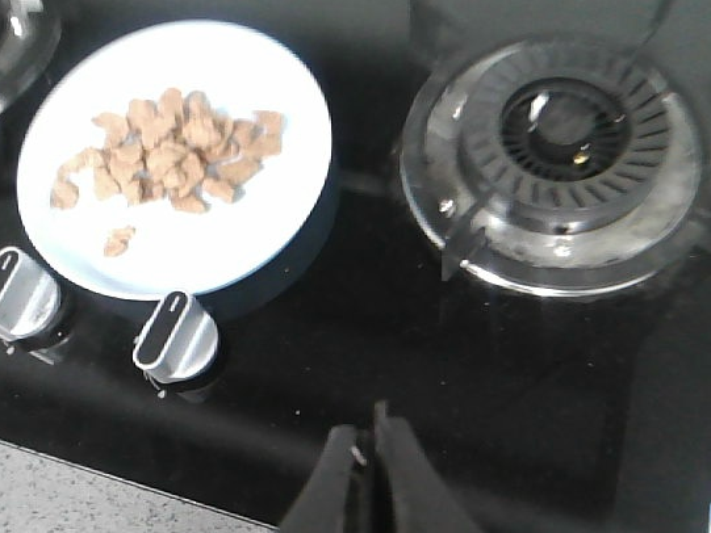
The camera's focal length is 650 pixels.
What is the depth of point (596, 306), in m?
0.351
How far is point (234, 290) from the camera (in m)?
0.372
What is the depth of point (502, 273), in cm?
35.3
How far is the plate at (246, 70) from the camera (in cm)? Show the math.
Physical span ≈ 19.1 cm
Edges: (20, 160), (329, 160)
Span in pixels = 329 - 20 = 309 px
Distance from the camera = focal length * physical span / span in pixels = 650 * 19.1 / 309 = 40.2 cm
